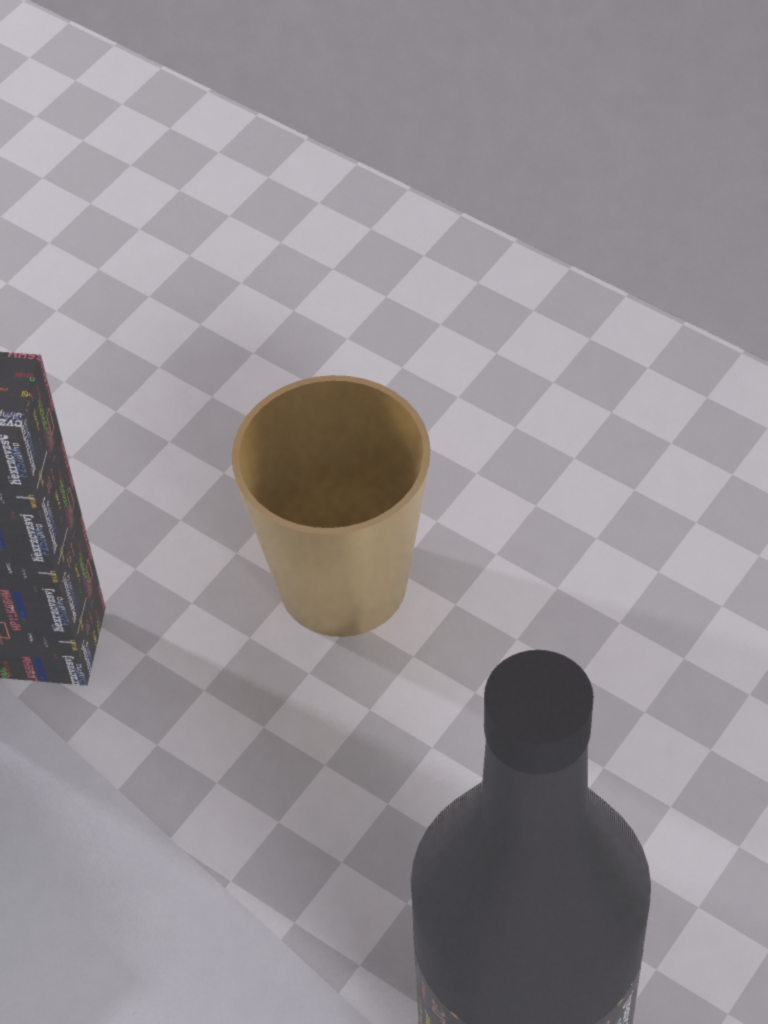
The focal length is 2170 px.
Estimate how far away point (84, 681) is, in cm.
94.9
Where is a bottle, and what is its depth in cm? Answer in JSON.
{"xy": [530, 870], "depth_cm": 63.9}
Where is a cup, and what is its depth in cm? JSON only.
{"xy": [334, 481], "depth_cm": 96.9}
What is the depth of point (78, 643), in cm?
92.9
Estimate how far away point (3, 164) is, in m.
1.143
